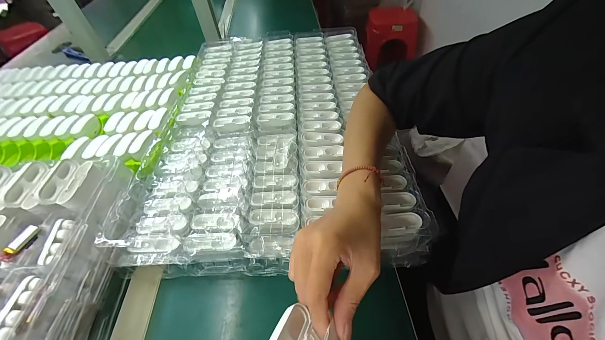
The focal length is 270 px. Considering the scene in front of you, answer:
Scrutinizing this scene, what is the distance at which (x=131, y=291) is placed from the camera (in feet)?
1.09

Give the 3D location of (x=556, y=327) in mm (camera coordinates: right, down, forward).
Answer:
(212, 131, 222)

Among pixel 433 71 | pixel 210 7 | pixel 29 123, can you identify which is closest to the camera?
pixel 433 71

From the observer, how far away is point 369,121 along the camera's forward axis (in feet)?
1.10

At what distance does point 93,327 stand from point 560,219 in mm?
458

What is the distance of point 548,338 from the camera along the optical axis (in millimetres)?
228

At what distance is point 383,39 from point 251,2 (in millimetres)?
739

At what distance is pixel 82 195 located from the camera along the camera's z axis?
327 millimetres

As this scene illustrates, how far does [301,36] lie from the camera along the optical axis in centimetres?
67.2

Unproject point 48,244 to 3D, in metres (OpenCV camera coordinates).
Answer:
(-0.285, 0.083, 0.299)

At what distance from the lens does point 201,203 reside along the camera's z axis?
0.37 m

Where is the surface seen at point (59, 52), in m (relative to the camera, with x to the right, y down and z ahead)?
(-0.776, -0.377, 0.850)

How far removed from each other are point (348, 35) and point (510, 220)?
1.923 feet

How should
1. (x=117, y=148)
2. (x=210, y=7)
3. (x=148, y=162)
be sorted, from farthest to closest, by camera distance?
(x=210, y=7) → (x=117, y=148) → (x=148, y=162)

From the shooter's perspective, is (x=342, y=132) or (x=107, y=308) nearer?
(x=107, y=308)

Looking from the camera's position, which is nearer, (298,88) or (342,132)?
(342,132)

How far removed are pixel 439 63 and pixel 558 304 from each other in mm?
242

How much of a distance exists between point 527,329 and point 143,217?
1.448ft

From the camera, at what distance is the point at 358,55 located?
60.1 cm

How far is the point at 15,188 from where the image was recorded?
1.057 ft

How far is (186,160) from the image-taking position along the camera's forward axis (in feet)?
1.41

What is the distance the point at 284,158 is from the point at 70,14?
0.72 meters

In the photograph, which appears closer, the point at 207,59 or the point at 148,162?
the point at 148,162
